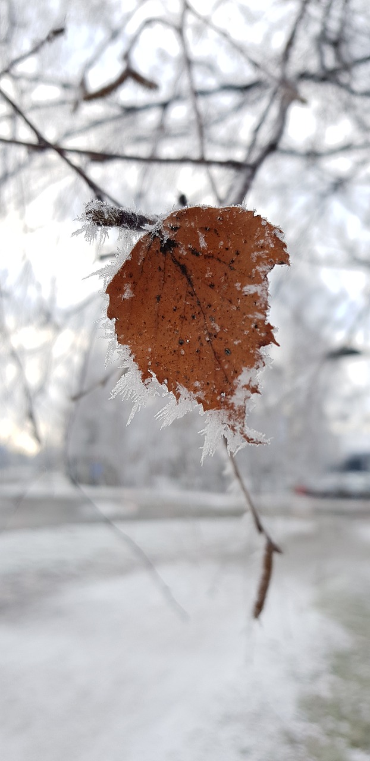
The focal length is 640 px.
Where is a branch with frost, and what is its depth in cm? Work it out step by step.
Pixel: (113, 217)
Opposite edges: (80, 217), (157, 220)
Apparent size = √((157 − 80)² + (220 − 217)²) = 77 px
Real size ≈ 1.5 cm
Depth = focal length × real size / apparent size = 640 × 1.5 / 77 = 12.5 cm
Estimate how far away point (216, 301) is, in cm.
12.6
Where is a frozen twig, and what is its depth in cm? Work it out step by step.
Pixel: (268, 546)
Opposite edges: (223, 439), (257, 617)
Apparent size = √((257 − 223)² + (617 − 439)²) = 181 px
Real size ≈ 4.9 cm
Depth = focal length × real size / apparent size = 640 × 4.9 / 181 = 17.3 cm
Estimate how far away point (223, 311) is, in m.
0.125
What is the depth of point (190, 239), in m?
0.128
